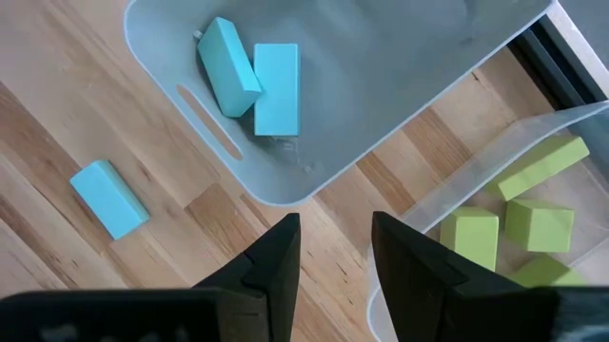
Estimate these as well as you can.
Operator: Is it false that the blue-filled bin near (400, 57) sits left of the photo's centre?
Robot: yes
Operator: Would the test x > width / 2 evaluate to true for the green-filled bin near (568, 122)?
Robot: yes
